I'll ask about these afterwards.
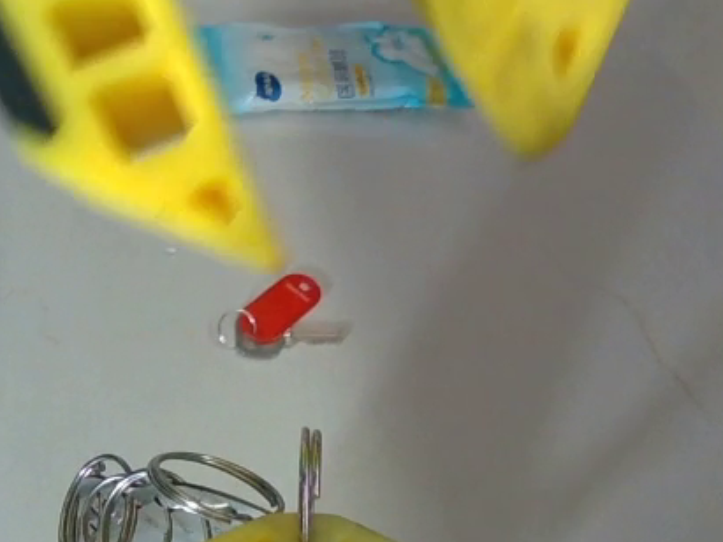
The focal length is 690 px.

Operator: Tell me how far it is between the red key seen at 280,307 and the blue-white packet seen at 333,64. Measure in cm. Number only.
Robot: 18.0
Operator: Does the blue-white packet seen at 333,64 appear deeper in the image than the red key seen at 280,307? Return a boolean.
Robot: true
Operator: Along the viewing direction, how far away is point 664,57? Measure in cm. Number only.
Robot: 57.1
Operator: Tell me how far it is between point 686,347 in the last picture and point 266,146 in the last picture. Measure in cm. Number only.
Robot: 25.6
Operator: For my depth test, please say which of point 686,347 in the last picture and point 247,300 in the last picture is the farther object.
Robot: point 686,347 in the last picture
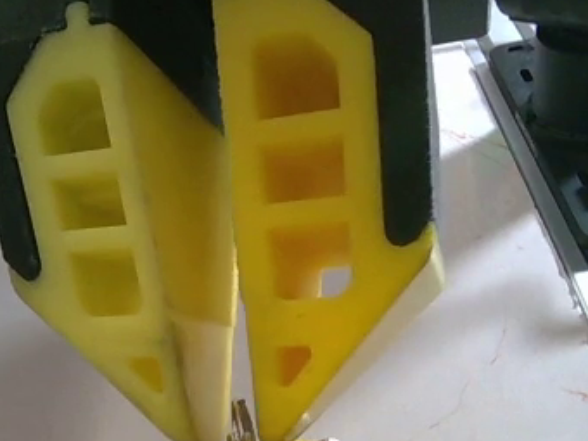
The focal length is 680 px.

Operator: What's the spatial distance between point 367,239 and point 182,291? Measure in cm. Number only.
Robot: 3.0
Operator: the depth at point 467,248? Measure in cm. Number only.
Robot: 37.2
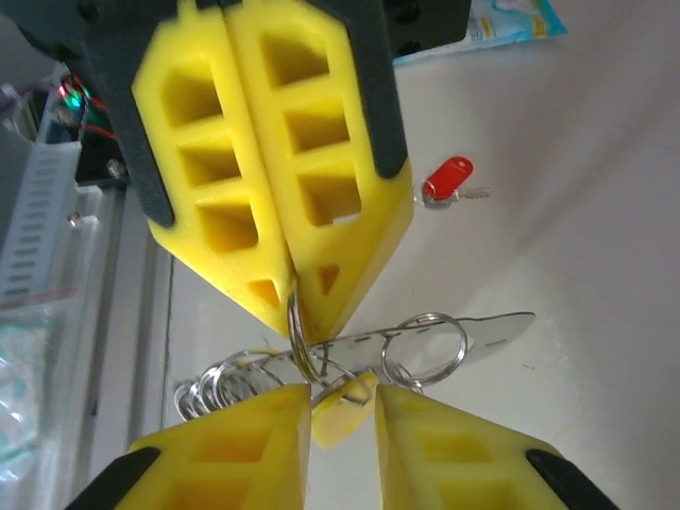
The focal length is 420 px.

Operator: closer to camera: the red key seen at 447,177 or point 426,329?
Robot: point 426,329
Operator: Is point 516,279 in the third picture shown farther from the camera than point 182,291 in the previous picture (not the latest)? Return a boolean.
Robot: true
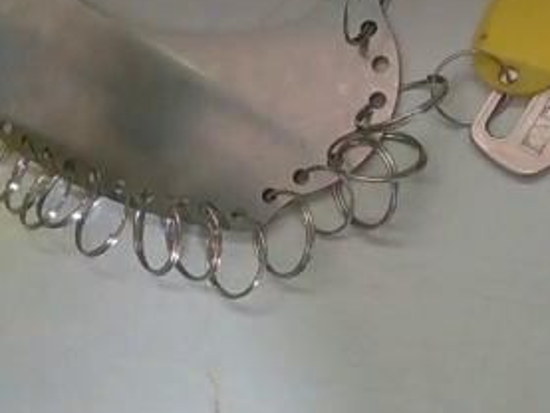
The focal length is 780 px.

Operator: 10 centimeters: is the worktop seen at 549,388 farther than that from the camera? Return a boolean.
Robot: true
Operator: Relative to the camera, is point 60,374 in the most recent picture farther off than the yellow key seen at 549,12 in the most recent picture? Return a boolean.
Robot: true
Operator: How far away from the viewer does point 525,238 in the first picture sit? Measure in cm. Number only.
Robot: 40.6
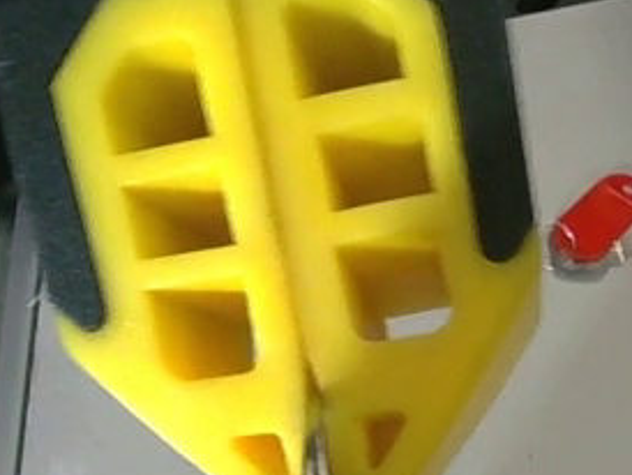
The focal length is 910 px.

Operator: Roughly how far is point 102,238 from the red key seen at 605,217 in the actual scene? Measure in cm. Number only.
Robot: 27.9
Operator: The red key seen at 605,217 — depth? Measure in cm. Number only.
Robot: 33.9
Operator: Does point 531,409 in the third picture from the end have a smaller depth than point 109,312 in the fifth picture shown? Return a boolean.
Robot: false
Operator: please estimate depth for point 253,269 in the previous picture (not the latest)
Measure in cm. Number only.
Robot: 21.2
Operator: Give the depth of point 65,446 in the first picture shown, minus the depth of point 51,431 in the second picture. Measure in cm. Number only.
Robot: -6.5
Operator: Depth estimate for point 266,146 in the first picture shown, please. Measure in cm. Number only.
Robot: 40.1
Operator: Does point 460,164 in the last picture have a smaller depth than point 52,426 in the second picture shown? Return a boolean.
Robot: true
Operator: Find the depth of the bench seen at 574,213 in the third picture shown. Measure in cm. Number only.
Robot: 30.9
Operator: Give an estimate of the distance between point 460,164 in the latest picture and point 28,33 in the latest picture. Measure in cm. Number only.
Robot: 4.5
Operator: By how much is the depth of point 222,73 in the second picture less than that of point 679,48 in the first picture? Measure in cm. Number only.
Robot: 49.6
